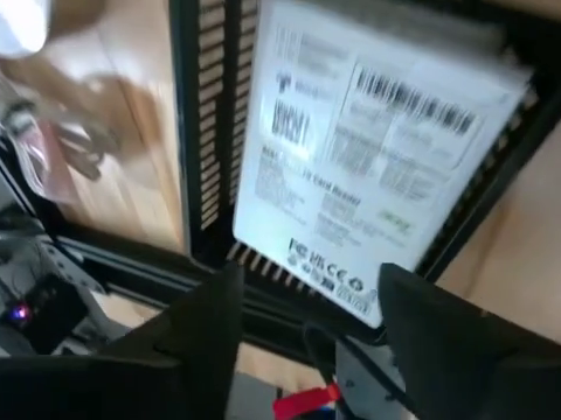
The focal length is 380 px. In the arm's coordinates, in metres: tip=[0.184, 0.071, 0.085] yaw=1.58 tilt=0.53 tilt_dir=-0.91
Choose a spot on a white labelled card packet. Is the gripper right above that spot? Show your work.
White labelled card packet: pixel (380, 175)
Going straight down, the gripper lands at: (362, 186)
Gap right in the picture ≈ 0.006 m
Gap up in the picture ≈ 0.007 m
Picture right, in the arm's axes = (cos(yaw), sin(yaw)) = (cos(1.58), sin(1.58)) = (-0.009, 1.000)
Picture up, in the arm's axes = (-sin(yaw), cos(yaw)) = (-1.000, -0.009)
Move = gap right × picture right + gap up × picture up = 0.006 × (-0.009, 1.000) + 0.007 × (-1.000, -0.009) = (-0.007, 0.006) m
New position = tip + move = (0.184, 0.071) + (-0.007, 0.006) = (0.177, 0.077) m
Distance to move = √((-0.007)² + 0.006²) = 0.009 m
Lined up (within 0.02 m)? 0.009 < 0.02, so yes
